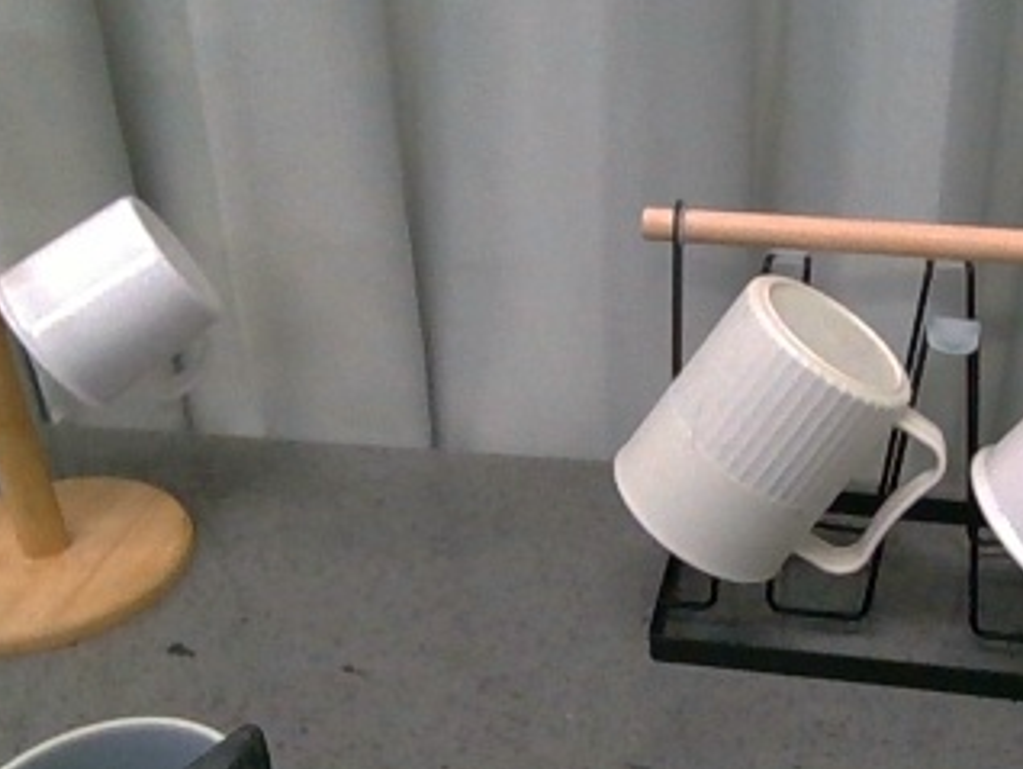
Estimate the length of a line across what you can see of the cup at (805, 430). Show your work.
True span ≈ 11.5 cm
Edges: (697, 569), (877, 338)
Span in the image = sqrt((877 - 697)^2 + (569 - 338)^2) = 293 px
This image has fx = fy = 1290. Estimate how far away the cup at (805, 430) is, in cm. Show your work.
Depth = focal length * true span / span in the image = 1290 * 11.5 / 293 = 50.6 cm
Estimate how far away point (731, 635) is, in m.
0.56
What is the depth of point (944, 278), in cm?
54.8
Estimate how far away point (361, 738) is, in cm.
51.1
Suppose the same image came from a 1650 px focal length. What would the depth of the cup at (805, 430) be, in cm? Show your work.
Depth = focal length * true span / span in the image = 1650 * 11.5 / 293 = 64.8 cm
